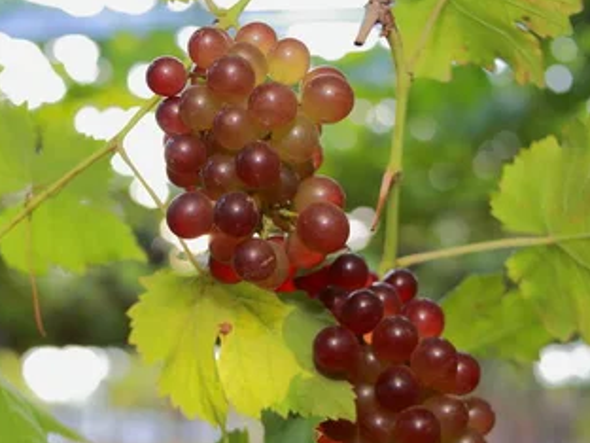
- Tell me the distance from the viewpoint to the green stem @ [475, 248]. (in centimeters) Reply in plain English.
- About 66.6 cm from the camera.
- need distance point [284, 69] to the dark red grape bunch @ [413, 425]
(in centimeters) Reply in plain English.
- About 15.5 cm apart.
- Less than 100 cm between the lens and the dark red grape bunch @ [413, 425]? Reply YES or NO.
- YES
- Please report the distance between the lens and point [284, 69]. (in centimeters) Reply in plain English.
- I'd say 58.8 cm.
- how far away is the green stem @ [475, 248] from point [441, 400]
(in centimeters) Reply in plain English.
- Roughly 6.7 cm.
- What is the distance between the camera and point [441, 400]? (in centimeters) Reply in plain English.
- 65.4 cm from the camera.
